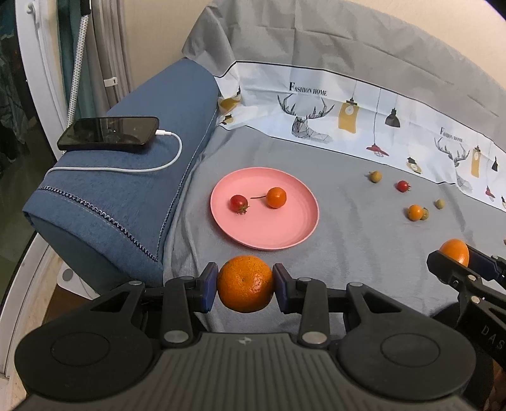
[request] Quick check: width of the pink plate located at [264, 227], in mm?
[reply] Around 199 millimeters, I'd say.
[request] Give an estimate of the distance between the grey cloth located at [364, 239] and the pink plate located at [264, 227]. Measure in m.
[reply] About 0.201 meters.
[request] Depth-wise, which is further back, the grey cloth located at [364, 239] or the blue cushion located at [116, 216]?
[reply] That would be the grey cloth.
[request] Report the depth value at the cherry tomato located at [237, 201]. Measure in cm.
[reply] About 42.1 centimeters from the camera.
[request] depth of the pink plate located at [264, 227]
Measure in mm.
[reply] It's about 417 millimeters away.
